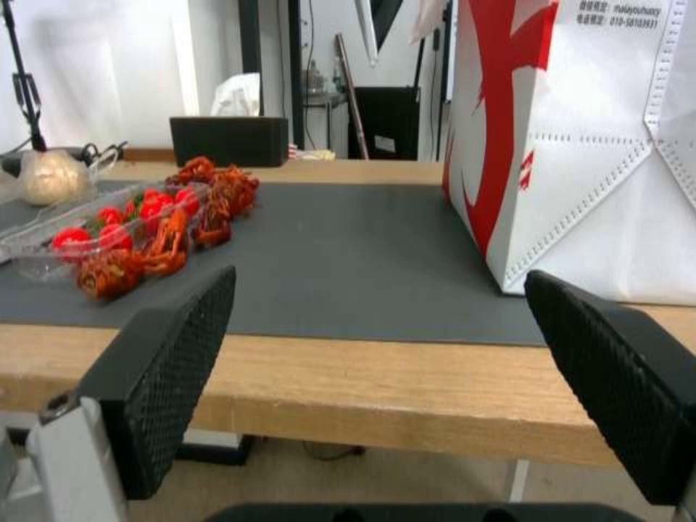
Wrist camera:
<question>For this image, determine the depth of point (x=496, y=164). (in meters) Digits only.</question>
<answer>0.305</answer>
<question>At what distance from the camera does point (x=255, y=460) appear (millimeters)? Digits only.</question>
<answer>1169</answer>
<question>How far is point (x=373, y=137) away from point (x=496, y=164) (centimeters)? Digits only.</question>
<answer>254.6</answer>
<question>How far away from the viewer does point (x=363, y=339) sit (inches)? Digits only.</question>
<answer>9.7</answer>
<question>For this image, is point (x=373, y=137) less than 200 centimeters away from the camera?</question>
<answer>no</answer>
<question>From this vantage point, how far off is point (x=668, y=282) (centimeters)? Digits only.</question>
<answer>26.9</answer>
